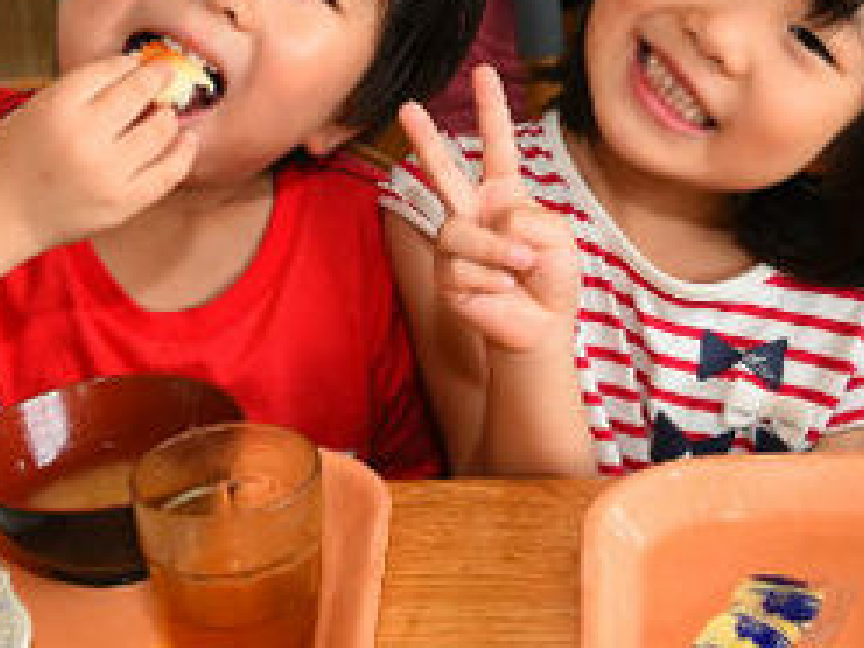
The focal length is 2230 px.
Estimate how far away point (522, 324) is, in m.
0.901
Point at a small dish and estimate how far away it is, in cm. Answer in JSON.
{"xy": [82, 467], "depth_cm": 86.3}
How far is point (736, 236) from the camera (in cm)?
108.0
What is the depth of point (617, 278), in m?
1.076
